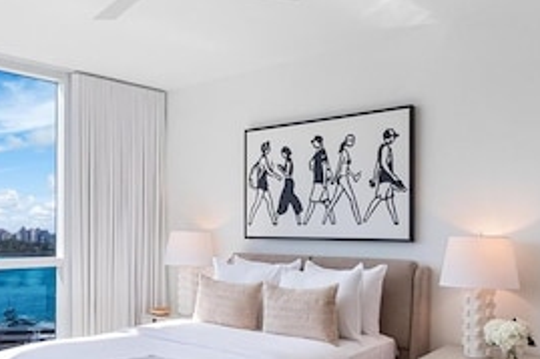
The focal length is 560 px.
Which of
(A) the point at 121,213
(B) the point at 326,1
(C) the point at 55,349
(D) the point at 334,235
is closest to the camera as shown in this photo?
(C) the point at 55,349

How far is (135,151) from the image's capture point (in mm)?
5244

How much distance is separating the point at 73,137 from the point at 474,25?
3225mm

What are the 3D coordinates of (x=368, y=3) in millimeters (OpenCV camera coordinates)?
(587, -1043, 3476)

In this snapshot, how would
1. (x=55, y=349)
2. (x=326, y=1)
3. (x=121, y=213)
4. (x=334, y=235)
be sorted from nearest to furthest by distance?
(x=55, y=349), (x=326, y=1), (x=334, y=235), (x=121, y=213)

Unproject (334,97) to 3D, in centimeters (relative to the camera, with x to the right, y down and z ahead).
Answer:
(48, -61, 433)

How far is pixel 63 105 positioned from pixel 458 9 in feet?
10.8

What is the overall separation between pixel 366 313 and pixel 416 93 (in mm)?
1537

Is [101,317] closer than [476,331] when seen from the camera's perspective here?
No

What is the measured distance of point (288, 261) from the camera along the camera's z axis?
430 centimetres

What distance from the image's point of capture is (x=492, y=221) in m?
3.52

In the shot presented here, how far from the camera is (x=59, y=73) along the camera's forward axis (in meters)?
4.90

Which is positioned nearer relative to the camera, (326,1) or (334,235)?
(326,1)

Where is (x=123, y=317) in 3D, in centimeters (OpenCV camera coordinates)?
(-134, 128, 502)

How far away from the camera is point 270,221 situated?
181 inches

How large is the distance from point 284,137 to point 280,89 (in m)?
0.42

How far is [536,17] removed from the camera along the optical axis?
136 inches

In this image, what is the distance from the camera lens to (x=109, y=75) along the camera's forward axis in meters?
5.04

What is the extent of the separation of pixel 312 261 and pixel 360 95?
1275 mm

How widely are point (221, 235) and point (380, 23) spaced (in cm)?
226

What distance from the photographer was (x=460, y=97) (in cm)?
371

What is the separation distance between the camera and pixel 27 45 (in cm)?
423

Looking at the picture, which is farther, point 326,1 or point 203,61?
point 203,61
